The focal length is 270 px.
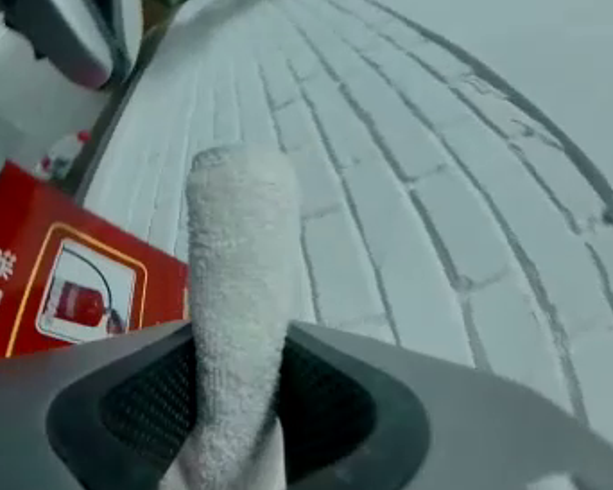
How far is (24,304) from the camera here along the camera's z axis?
0.108 metres

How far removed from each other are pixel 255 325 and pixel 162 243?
39.5 centimetres

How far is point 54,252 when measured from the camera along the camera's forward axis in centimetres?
13.5

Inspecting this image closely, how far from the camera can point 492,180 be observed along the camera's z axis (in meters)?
0.281

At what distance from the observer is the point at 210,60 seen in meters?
0.707

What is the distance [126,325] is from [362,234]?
0.251 meters

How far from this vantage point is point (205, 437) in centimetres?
9.0

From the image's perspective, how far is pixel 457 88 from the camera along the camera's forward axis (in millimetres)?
339

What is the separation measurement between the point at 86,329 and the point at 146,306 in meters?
0.057

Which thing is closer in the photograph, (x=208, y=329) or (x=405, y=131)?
(x=208, y=329)

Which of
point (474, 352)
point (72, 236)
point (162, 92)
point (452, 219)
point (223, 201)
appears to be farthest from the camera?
point (162, 92)

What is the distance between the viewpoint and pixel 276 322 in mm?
97

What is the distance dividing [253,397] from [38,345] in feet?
0.446

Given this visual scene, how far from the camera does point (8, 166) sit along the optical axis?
109 mm

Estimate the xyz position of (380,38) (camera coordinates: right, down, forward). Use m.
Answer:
(0.168, -0.399, 0.445)

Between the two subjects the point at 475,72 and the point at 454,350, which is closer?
the point at 454,350

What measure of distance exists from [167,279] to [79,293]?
9.0 cm

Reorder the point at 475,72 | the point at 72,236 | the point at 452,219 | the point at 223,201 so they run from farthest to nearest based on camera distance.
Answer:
the point at 475,72 → the point at 452,219 → the point at 72,236 → the point at 223,201

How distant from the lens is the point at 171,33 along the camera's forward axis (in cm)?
117.0

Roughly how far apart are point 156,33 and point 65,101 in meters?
1.073

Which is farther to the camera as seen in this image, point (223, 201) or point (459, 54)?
point (459, 54)

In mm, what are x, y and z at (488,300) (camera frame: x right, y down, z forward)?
(170, 56, 243)

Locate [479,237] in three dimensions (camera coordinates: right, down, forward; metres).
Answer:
(0.178, -0.002, 0.267)
